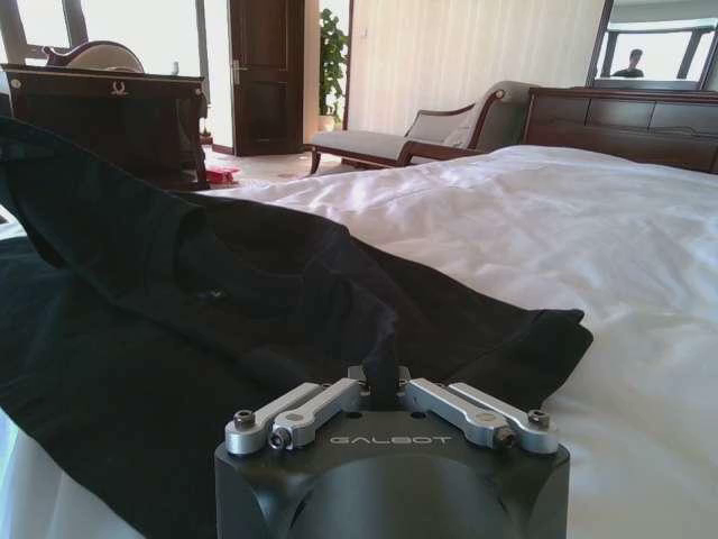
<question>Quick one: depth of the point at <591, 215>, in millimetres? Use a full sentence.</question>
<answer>Measured from the camera, the point at <591, 215> is 717 millimetres away.</answer>
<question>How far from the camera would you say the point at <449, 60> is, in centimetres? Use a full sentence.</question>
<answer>The estimated depth of the point at <449, 60> from the camera is 382.8 centimetres.</answer>
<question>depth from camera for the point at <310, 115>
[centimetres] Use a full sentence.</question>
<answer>The depth of the point at <310, 115> is 544.3 centimetres.</answer>
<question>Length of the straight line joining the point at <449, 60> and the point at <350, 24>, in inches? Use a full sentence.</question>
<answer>A string stretched from the point at <449, 60> to the point at <350, 24> would measure 48.9 inches.</answer>
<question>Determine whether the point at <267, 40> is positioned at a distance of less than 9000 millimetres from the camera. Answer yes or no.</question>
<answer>yes</answer>
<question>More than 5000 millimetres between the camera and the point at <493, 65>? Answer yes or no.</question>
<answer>no</answer>
